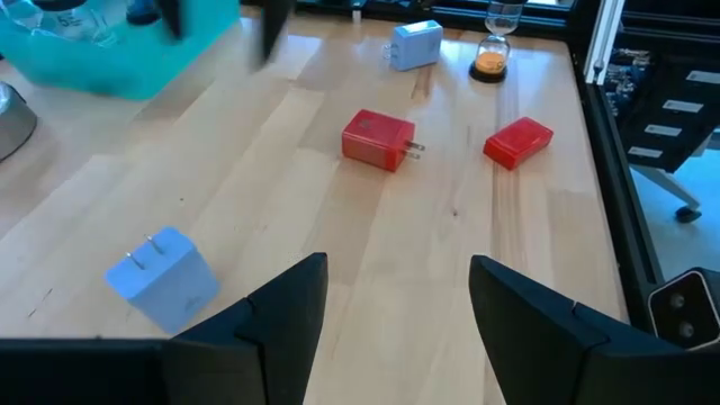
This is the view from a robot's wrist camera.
Tearing strips off a print of this image starting at its top, which of the light blue block near [169, 288] or the red charger block near [523, 136] is torn away first?
Answer:
the red charger block
If this image loads line by line from the top down, which of the light blue block near [169, 288] or the red charger block near [523, 136] appears on screen first?
Answer:
the red charger block
Would light from a torch held at the red charger block near [523, 136] have to travel right or left across the picture to reach the light blue block near [169, 288]?
Answer:
left
